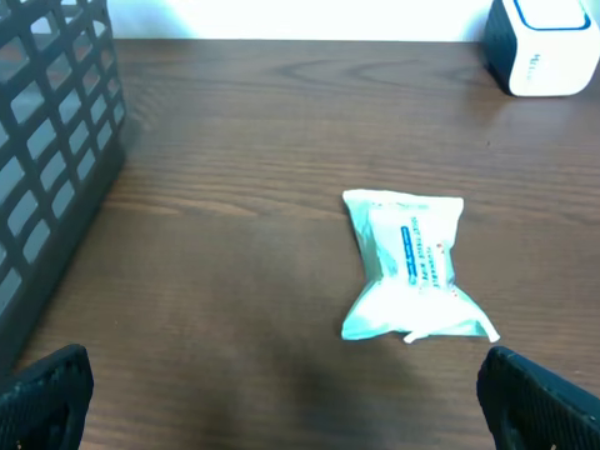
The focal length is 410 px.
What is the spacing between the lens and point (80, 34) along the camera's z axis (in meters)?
0.26

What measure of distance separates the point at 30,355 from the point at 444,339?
240mm

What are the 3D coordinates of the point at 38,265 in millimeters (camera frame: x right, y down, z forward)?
(-151, 23, 226)

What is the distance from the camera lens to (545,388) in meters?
0.07

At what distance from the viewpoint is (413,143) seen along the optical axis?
0.38m

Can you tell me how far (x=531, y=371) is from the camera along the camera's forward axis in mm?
80

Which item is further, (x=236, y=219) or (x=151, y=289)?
(x=236, y=219)

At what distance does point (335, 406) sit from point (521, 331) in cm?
12.3

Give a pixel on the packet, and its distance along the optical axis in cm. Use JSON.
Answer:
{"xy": [410, 265], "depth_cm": 23.3}

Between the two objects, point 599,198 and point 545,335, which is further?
point 599,198

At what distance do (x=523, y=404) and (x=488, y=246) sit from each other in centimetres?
23.2

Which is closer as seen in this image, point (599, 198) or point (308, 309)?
point (308, 309)

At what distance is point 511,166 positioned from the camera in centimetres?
36.0

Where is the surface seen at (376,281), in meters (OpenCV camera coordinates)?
(0.044, 0.032, 0.234)

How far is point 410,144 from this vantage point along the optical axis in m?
0.38

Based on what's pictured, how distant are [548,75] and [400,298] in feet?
1.11

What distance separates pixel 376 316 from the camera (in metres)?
0.23

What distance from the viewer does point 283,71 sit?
1.560 feet
